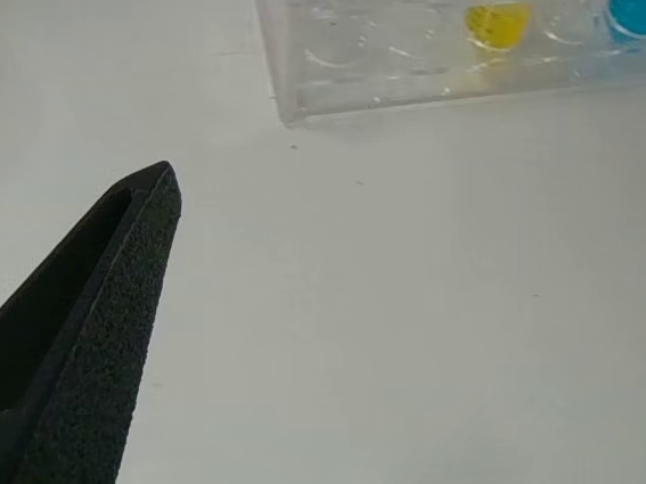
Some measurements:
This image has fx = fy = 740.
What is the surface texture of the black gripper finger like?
It looks rough and grainy, with a speckled surface.

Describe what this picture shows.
A black gripper finger reaches in from the left over a plain whitish surface, with part of a clear plastic tray holding yellow and blue contents at the top right.

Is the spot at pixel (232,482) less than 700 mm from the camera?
yes

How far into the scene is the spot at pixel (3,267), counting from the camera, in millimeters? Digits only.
307

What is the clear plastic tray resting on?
It is resting on a plain whitish surface.

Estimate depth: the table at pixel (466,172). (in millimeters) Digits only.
340

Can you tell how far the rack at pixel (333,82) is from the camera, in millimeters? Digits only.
348

